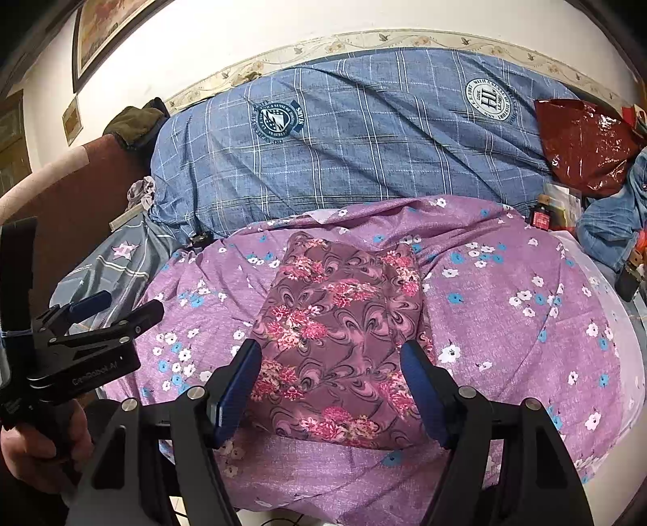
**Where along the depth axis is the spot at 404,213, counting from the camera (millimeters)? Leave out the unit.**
444

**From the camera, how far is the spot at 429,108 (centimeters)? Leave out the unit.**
40.9

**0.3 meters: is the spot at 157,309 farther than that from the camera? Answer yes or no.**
no

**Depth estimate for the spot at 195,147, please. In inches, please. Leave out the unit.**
22.7

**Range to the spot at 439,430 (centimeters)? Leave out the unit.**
6.8

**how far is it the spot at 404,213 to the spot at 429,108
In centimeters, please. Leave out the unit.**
25.2

